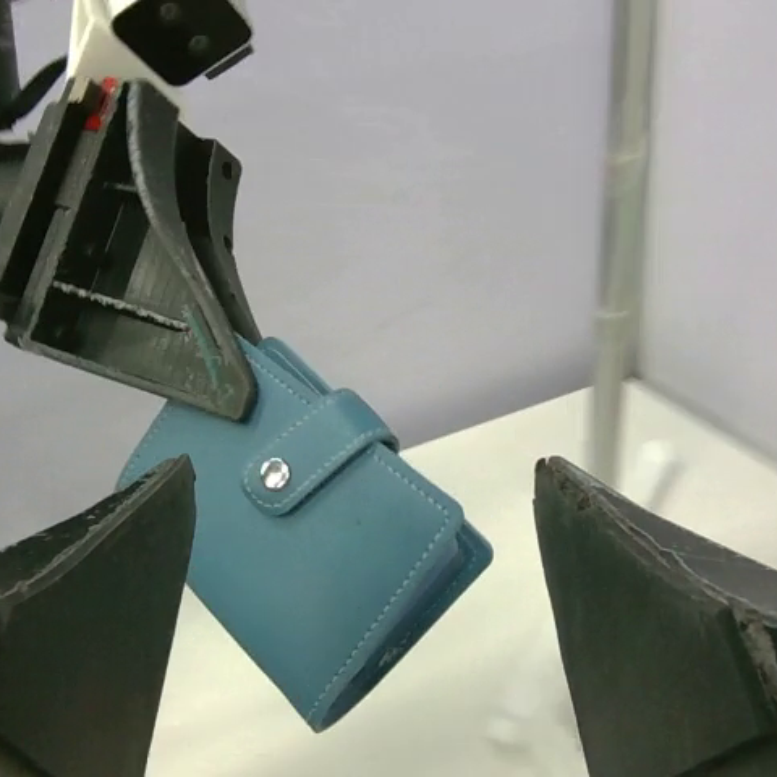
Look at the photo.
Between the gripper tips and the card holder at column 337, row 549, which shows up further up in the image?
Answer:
the gripper tips
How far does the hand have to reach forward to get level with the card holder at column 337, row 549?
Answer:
0.009 m
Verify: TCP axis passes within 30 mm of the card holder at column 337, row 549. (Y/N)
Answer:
N
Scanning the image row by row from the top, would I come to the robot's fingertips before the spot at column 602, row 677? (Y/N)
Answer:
Y
